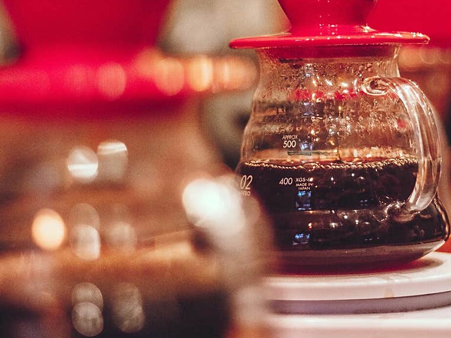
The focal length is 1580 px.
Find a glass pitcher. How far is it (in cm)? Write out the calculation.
Location: (344, 160)
Opposite edges: (287, 50), (388, 264)
Size in the image = √((388 - 287)² + (264 - 50)²) = 237 px
True size ≈ 12.9 cm
Depth = focal length · true size / size in the image = 1580 · 12.9 / 237 = 86.0 cm
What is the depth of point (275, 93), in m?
0.884
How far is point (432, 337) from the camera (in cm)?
79.3
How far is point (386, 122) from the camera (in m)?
0.866
